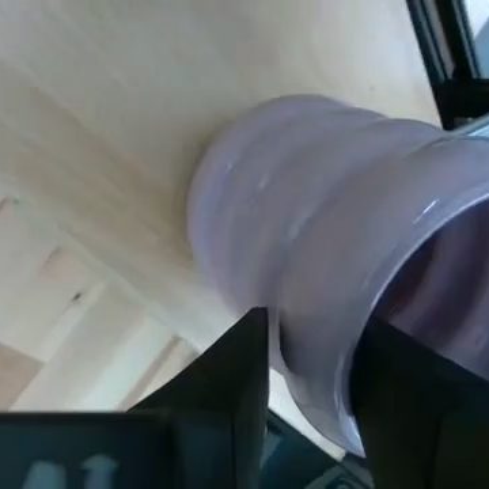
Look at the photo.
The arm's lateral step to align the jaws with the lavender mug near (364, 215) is 1.1 cm right.
